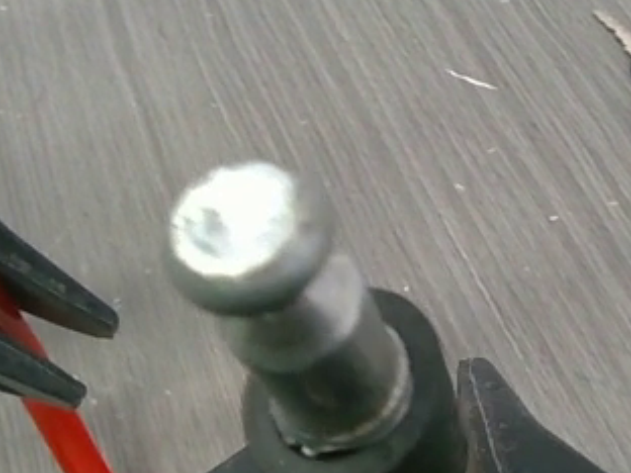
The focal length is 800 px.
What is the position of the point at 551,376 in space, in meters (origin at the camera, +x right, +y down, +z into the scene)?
(0.089, 0.053, 0.290)

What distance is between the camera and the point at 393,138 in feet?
1.17

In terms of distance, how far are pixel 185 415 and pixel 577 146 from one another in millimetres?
200

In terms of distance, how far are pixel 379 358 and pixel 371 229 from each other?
26.7 centimetres

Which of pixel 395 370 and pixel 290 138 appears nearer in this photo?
pixel 395 370

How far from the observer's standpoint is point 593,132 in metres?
0.35

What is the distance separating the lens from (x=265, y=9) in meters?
0.41

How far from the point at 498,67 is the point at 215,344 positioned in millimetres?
184

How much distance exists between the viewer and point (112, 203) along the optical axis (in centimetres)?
35.3

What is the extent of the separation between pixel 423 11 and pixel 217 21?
10.1 cm

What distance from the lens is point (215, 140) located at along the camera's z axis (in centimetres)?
36.6

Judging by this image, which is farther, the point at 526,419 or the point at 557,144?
the point at 557,144

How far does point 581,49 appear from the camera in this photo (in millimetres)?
373

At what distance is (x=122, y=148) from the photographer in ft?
1.21

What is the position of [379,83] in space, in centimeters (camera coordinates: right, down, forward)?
(3.0, -7.1, 37.3)

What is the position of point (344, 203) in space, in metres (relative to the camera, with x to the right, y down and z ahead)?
(0.013, -0.014, 0.341)

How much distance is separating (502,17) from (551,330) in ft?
0.56

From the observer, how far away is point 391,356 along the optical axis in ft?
0.23

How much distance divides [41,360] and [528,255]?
0.634 ft

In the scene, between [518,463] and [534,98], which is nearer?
[518,463]

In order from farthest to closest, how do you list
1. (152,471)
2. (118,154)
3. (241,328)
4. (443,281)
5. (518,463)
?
(118,154), (443,281), (152,471), (518,463), (241,328)

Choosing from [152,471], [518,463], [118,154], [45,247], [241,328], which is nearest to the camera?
[241,328]

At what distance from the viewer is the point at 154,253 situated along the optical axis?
338mm
